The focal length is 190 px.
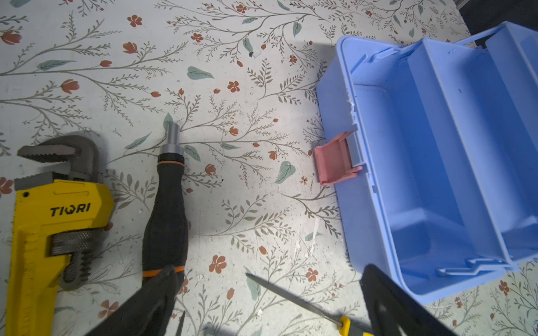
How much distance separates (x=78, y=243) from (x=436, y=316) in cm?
39.6

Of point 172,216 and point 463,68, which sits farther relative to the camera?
point 463,68

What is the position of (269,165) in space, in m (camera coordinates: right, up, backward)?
(0.000, 0.004, -0.234)

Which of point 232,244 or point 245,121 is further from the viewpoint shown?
point 245,121

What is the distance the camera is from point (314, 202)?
0.779 feet

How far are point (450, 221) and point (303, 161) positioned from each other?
0.667ft

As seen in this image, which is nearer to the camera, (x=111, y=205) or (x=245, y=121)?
(x=111, y=205)

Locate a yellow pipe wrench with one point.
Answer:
[43,232]

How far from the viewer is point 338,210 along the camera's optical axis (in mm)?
243

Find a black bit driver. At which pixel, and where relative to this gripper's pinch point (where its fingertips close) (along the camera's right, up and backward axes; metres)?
(167, 218), offset (-0.088, 0.010, -0.070)

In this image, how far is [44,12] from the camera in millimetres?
211

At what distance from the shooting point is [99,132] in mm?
194

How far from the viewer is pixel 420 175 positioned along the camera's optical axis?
281 mm

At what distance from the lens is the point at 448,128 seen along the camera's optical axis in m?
0.198

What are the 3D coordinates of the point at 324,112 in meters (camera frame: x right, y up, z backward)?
(0.076, 0.072, -0.261)

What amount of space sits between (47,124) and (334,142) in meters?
0.299

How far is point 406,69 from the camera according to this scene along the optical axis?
0.267 meters

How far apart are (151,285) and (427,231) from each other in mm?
336

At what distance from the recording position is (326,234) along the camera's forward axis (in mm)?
230
